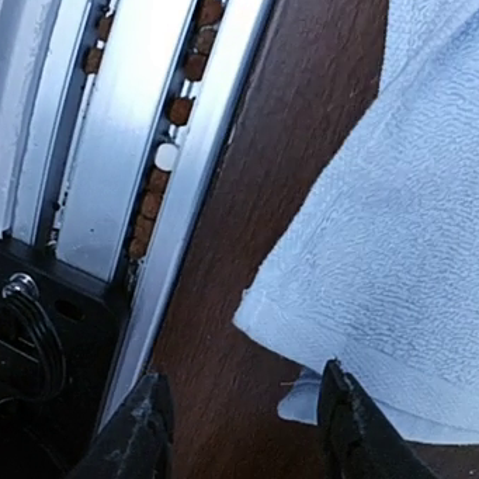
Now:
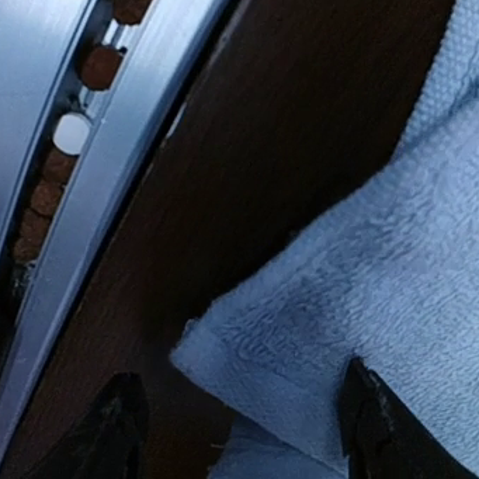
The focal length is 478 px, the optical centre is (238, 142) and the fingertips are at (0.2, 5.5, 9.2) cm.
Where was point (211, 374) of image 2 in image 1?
[266, 329]
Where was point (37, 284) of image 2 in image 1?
[148, 267]
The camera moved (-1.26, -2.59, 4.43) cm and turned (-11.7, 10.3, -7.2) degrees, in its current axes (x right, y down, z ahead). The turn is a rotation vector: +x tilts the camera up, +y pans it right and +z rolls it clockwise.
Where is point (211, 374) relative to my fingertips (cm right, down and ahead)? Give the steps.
Same point in image 1: (266, 329)
Lens distortion: large, but it mostly cancels out here
Corrected for the turn = (266, 329) rotated by (11.7, -10.3, 7.2) degrees = (164, 221)
Disparity in y = 221 − 374 = -153 px
Pixels from centre = 221 − 142 = 79 px
Depth = (focal length × move down − pixels from centre × move ahead) / disparity = (478 × (-2.59) − 79 × 4.43) / (-153) = (-1238.02 − 349.97) / (-153) = -1587.99 / (-153) = 10.4 cm
Right of the camera ≈ -0.6 cm
Down from the camera ≈ 5.5 cm
Offset = (right, down, depth) − fingertips = (-0.6, 5.5, 10.4) − (0.2, 5.5, 9.2) = (-0.8, 0.0, 1.2) cm
Between the fingers? maybe
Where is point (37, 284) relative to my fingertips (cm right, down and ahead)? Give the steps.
Same point in image 1: (148, 267)
Lens distortion: large, but it mostly cancels out here
Corrected for the turn = (148, 267) rotated by (11.7, -10.3, 7.2) degrees = (50, 153)
Disparity in y = 153 − 284 = -131 px
Pixels from centre = 153 − 142 = 11 px
Depth = (focal length × move down − pixels from centre × move ahead) / disparity = (478 × (-2.59) − 11 × 4.43) / (-131) = (-1238.02 − 48.73) / (-131) = -1286.75 / (-131) = 9.8 cm
Right of the camera ≈ -4.6 cm
Down from the camera ≈ 3.2 cm
Offset = (right, down, depth) − fingertips = (-4.6, 3.2, 9.8) − (0.2, 5.5, 9.2) = (-4.8, -2.3, 0.6) cm
Between the fingers? no
